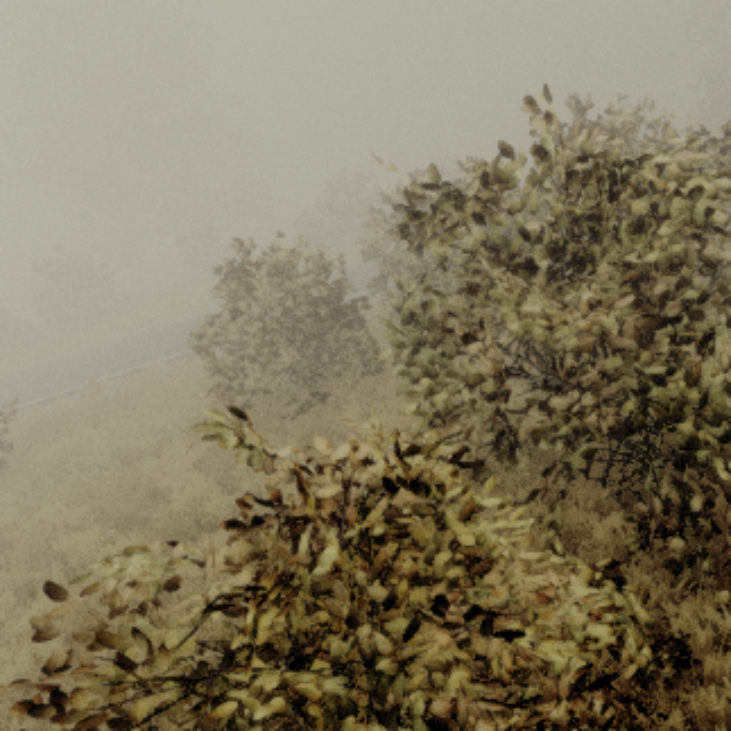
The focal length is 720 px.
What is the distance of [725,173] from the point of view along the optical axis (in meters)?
4.89

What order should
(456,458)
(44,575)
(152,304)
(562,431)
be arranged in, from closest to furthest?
(456,458)
(562,431)
(44,575)
(152,304)

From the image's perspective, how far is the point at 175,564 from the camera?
10.2ft

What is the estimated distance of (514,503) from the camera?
7133mm

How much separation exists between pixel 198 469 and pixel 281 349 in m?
2.28

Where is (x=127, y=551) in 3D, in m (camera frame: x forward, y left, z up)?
(3.24, 0.93, -0.76)

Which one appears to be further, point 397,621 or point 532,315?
point 532,315

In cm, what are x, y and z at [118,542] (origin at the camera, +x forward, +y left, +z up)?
(925, 276, -205)

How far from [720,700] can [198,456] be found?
916 centimetres

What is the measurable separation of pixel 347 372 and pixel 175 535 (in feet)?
13.6

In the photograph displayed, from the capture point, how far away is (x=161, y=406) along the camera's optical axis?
1520cm

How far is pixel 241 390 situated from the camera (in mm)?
12721

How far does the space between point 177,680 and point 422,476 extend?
1.15 metres

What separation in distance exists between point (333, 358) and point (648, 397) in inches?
326

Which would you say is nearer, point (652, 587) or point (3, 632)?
point (652, 587)

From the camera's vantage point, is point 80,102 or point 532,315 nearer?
point 532,315

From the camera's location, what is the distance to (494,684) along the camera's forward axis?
401cm

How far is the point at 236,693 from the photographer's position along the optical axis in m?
2.70

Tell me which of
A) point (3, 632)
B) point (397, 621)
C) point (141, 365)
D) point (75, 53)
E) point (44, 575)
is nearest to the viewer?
point (397, 621)
